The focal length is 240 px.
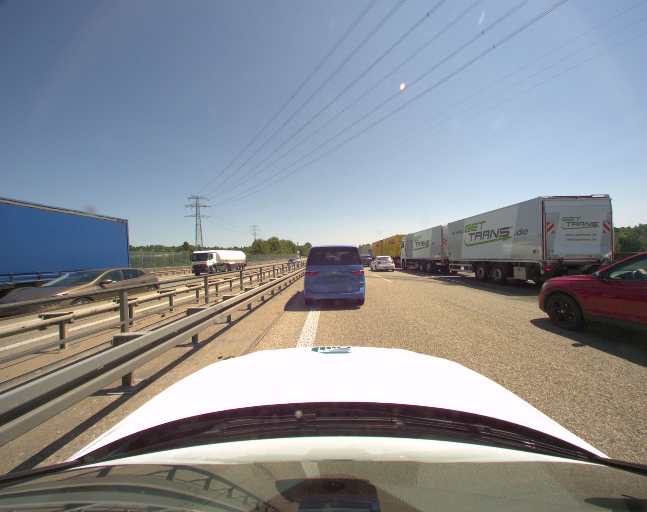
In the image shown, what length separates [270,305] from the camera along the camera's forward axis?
7231 mm

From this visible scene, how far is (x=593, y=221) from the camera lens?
9.24 metres

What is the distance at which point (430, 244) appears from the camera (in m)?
19.5

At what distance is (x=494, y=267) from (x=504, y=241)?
4.85 feet

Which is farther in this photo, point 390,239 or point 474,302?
point 390,239

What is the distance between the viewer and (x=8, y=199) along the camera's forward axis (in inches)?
323

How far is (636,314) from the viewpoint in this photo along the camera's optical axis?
3.66 meters

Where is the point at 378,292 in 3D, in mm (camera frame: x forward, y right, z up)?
(9841, 2031, -1529)

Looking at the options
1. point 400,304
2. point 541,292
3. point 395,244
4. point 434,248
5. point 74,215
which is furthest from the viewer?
point 395,244

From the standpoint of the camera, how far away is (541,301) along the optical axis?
5348 millimetres

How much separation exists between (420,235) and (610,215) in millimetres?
12759

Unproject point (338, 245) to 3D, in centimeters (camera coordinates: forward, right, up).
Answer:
(776, 33, 30)

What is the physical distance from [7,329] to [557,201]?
15.0 meters

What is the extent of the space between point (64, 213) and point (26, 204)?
4.16 ft

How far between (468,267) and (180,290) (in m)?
16.6

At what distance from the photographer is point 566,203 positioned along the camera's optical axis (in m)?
9.22

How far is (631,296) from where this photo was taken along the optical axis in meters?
3.71

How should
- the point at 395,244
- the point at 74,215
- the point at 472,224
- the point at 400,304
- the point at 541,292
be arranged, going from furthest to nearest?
the point at 395,244 → the point at 472,224 → the point at 74,215 → the point at 400,304 → the point at 541,292

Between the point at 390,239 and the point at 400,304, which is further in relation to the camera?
the point at 390,239

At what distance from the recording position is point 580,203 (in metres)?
9.24

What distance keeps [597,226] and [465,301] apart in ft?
21.3

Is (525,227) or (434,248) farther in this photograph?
(434,248)

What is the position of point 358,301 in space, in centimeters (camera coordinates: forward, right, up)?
(754, 93, -143)
